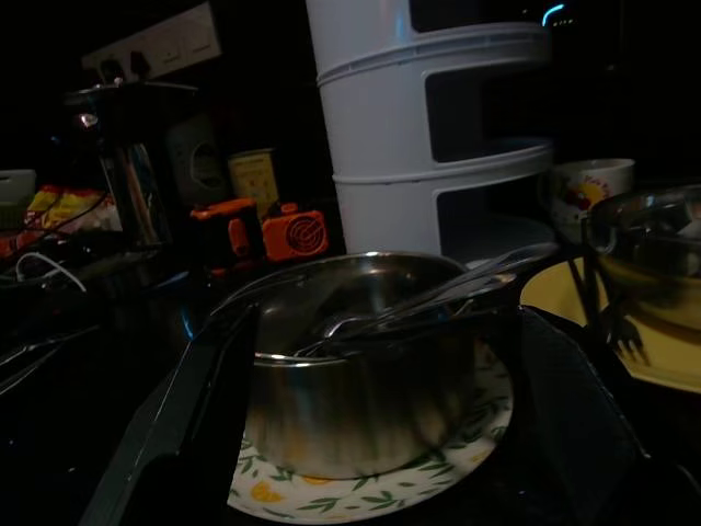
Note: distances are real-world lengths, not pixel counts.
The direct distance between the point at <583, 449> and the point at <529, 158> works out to 36.2 centimeters.
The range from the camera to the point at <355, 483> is 19.5 centimeters.
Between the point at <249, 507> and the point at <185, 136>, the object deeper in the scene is the point at <185, 136>.
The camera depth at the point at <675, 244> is 24.6 centimeters.
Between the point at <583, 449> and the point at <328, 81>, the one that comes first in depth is the point at <583, 449>.
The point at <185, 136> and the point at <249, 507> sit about 53.5 centimeters from each other.
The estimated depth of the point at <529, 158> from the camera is 39.7 centimeters.
